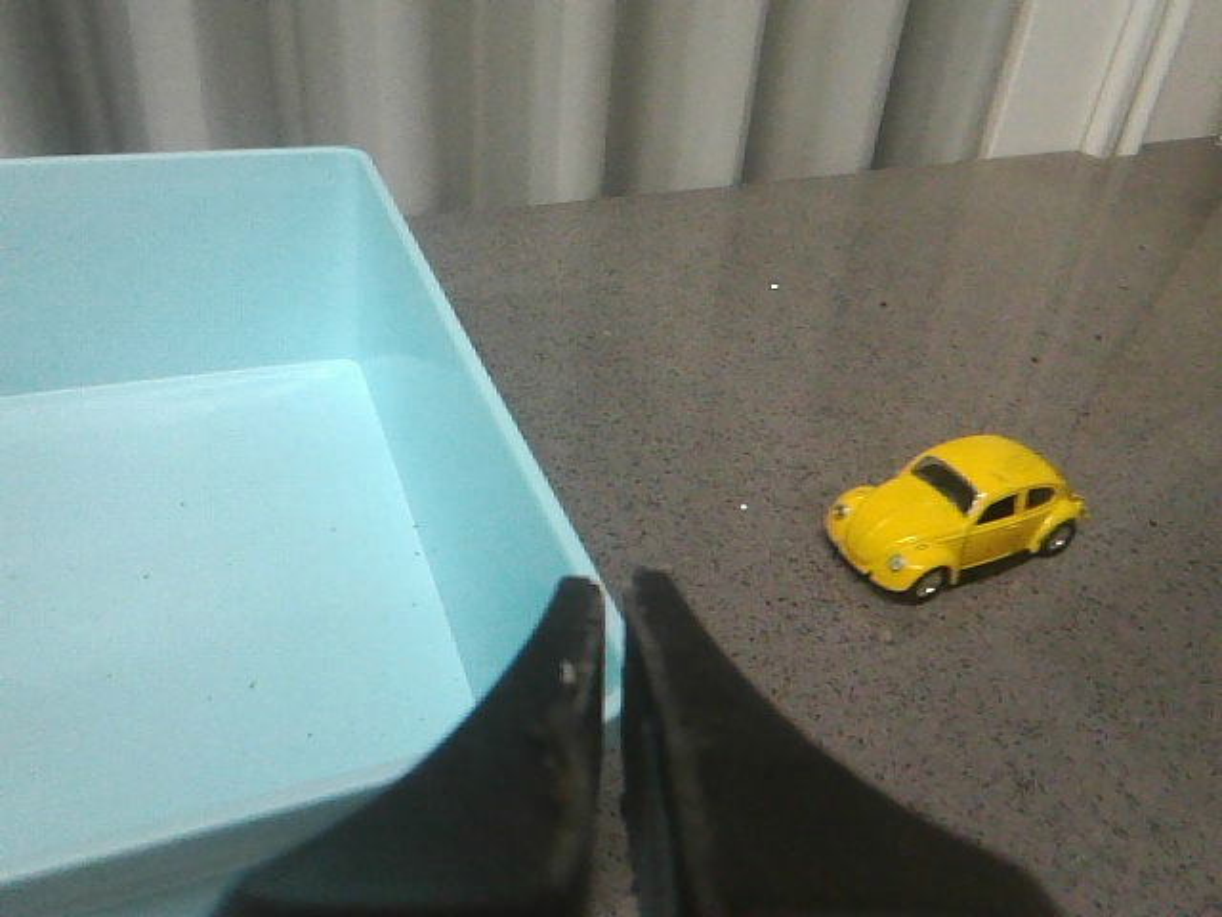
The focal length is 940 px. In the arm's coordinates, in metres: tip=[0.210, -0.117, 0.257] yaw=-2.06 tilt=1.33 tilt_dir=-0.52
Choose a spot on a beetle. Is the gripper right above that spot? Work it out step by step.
Beetle: at (978, 501)
Spot straight below the gripper: below the image
Offset right in the image ≈ 0.150 m
Offset up in the image ≈ 0.189 m
Image right, in the arm's axes = (cos(yaw), sin(yaw)) = (cos(-2.06), sin(-2.06)) = (-0.470, -0.883)
Image up, in the arm's axes = (-sin(yaw), cos(yaw)) = (0.883, -0.470)
Move = offset right × image right + offset up × image up = 0.150 × (-0.470, -0.883) + 0.189 × (0.883, -0.470) = (0.096, -0.221) m
Goal = tip + move = (0.210, -0.117) + (0.096, -0.221) = (0.306, -0.338) m
Distance to move = √(0.096² + (-0.221)²) = 0.241 m
Lined up (within 0.02 m)? 0.241 ≥ 0.02, so no
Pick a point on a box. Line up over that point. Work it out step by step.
Box: at (287, 533)
Spot straight below the gripper: below the image
Offset right in the image ≈ -0.096 m
Offset up in the image ≈ 0.182 m
Image right, in the arm's axes = (cos(yaw), sin(yaw)) = (cos(-2.06), sin(-2.06)) = (-0.470, -0.883)
Image up, in the arm's axes = (-sin(yaw), cos(yaw)) = (0.883, -0.470)
Move = offset right × image right + offset up × image up = -0.096 × (-0.470, -0.883) + 0.182 × (0.883, -0.470) = (0.206, -0.001) m
Goal = tip + move = (0.210, -0.117) + (0.206, -0.001) = (0.416, -0.118) m
Distance to move = √(0.206² + (-0.001)²) = 0.206 m
Lined up to begin with (within 0.02 m)? 0.206 ≥ 0.02, so no
